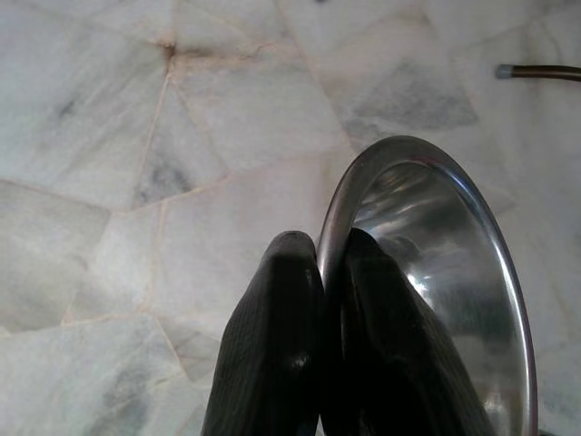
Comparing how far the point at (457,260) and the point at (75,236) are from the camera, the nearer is the point at (457,260).
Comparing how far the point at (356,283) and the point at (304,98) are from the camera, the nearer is the point at (356,283).
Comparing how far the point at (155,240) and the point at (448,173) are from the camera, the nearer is the point at (448,173).
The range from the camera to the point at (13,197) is 672 mm.
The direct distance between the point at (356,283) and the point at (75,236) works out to 731 mm.
